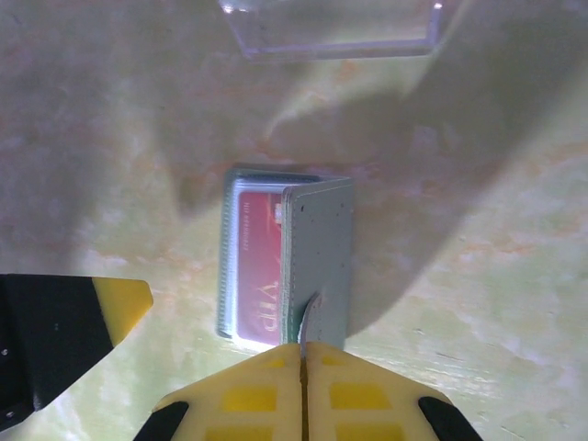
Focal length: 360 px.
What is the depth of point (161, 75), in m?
0.226
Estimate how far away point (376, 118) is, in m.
0.194
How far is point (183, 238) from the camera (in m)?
0.230
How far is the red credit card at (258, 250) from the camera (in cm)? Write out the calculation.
True size ~ 8.4 cm
Endpoints: (258, 341), (259, 193)
Apparent size = sqrt((259 - 258)**2 + (341 - 193)**2) = 148 px
Depth = focal length * true size / apparent size = 360 * 8.4 / 148 = 20.4 cm
